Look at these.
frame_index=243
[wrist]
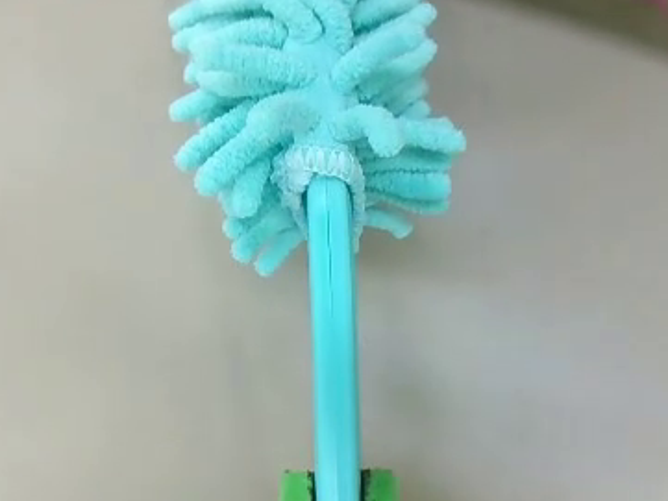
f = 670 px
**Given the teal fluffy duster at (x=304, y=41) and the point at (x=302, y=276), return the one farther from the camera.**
the point at (x=302, y=276)

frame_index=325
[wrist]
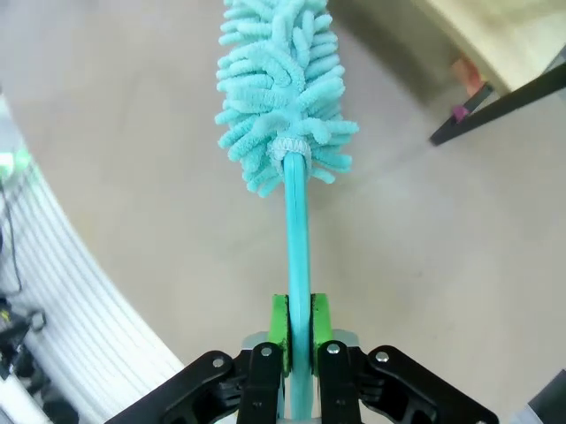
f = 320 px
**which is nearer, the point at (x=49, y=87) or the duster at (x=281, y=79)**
the duster at (x=281, y=79)

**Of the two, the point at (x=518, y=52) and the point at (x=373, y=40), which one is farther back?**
the point at (x=373, y=40)

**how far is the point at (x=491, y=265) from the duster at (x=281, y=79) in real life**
31.2 centimeters

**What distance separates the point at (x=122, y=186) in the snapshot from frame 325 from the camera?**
34.7 centimeters

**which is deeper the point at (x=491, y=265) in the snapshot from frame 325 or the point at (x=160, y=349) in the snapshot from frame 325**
the point at (x=160, y=349) in the snapshot from frame 325

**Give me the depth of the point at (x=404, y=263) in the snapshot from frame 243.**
29.4 centimeters

